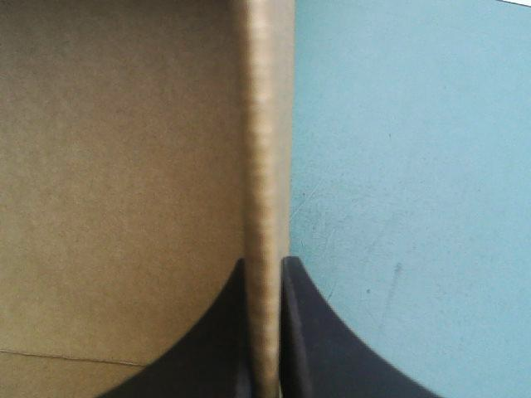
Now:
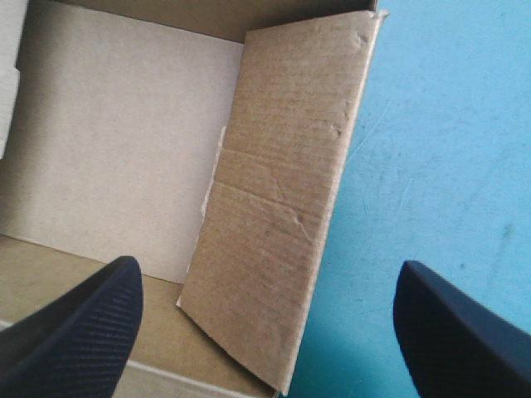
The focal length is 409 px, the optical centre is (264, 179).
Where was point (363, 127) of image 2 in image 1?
[304, 194]
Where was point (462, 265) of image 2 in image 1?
[368, 290]
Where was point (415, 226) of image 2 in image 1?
[336, 261]
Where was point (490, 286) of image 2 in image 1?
[387, 307]
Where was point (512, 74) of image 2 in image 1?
[397, 167]
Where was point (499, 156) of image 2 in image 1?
[391, 217]
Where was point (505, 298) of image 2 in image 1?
[398, 316]
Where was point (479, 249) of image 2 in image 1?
[379, 279]
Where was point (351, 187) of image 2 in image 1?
[294, 233]
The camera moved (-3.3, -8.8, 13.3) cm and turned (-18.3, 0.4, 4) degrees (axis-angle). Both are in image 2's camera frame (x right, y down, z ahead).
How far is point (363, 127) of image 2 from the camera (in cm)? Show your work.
Match in image 1: (304, 194)
Lens distortion: small
With the camera's turn undone = (304, 194) rotated by (18.3, -0.4, -4) degrees = (299, 57)
Shift in y = 57 - 127 = -70 px
Pixels from centre = 57 - 179 = -122 px
Depth = (focal length * move down - pixels from centre * move ahead) / shift = (409 * (-8.8) - (-122) * 13.3) / (-70) = (-3599.2 - (-1622.6)) / (-70) = -1976.6 / (-70) = 28.2 cm
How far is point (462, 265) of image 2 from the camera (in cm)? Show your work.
Match in image 1: (368, 290)
Lens distortion: small
With the camera's turn undone = (368, 290) rotated by (18.3, -0.4, -4) degrees = (365, 150)
Shift in y = 150 - 265 = -115 px
Pixels from centre = 150 - 179 = -29 px
Depth = (focal length * move down - pixels from centre * move ahead) / shift = (409 * (-8.8) - (-29) * 13.3) / (-115) = (-3599.2 - (-385.7)) / (-115) = -3213.5 / (-115) = 27.9 cm
